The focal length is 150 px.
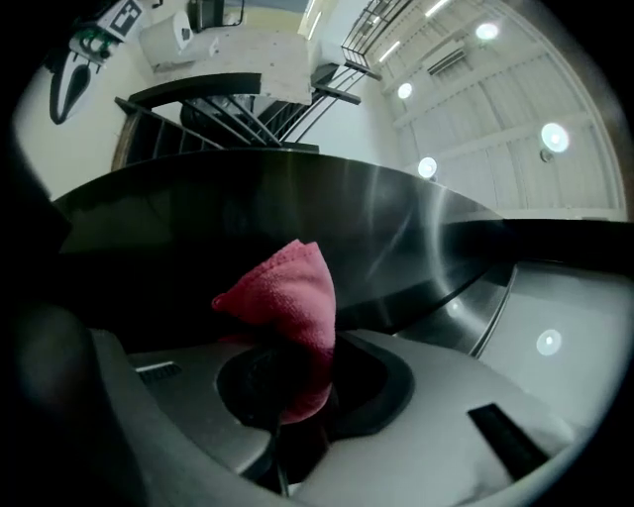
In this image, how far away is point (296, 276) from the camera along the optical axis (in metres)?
0.090

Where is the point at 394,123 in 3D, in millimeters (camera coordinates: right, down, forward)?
(2483, -4040, 3655)

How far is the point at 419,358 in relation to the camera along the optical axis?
0.051m

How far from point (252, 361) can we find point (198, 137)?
7.345 ft

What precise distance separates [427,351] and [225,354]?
0.098 meters

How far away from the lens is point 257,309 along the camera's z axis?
0.274 ft

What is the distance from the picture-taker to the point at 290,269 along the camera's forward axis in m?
0.090

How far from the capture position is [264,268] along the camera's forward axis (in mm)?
89

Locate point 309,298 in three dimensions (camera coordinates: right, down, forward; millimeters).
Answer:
(-5, 30, 87)

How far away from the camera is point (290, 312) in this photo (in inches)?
3.17

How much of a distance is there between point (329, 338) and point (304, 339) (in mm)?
16

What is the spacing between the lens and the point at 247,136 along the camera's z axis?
1720 mm

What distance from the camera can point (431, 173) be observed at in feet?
9.478

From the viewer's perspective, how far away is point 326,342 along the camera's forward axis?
8.3 cm

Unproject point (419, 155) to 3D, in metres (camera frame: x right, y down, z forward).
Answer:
(2.955, -2.687, 3.431)

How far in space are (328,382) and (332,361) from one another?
21 mm
